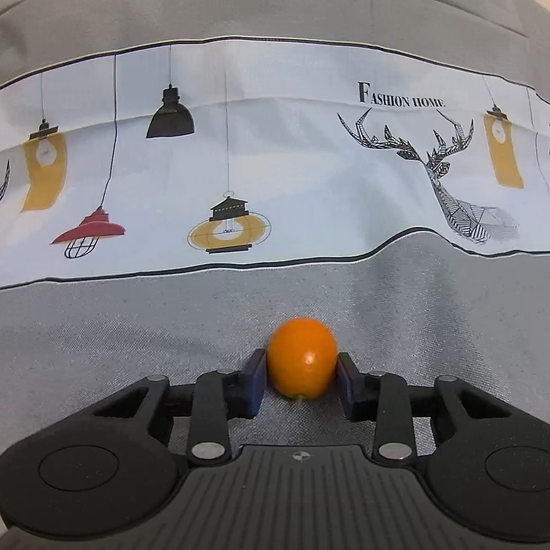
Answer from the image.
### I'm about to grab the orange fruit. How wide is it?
approx. 2.9 cm

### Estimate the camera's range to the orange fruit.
approx. 12.9 cm

